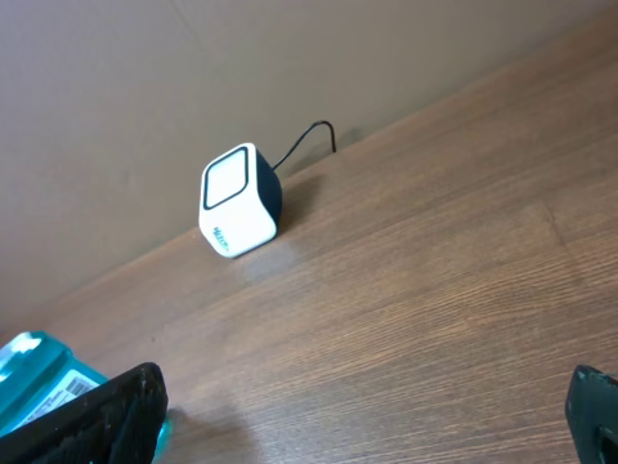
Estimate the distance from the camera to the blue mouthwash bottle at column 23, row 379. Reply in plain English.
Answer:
The blue mouthwash bottle at column 23, row 379 sits about 0.284 metres away.
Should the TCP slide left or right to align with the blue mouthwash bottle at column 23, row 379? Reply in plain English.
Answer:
left
